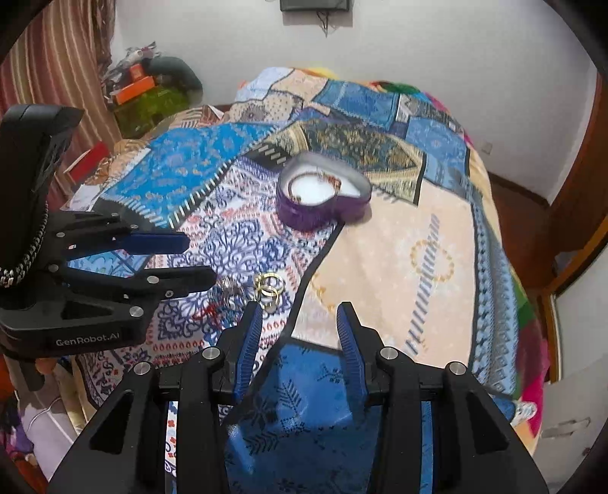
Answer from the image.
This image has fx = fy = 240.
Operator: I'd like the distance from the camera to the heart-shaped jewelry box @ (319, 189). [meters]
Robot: about 0.238 m
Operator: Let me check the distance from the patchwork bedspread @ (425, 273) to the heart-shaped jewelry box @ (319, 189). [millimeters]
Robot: about 138 mm
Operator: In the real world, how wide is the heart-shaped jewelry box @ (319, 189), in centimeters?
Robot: about 9.3 cm
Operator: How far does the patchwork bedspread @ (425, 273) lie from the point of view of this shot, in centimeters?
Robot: about 20.8 cm
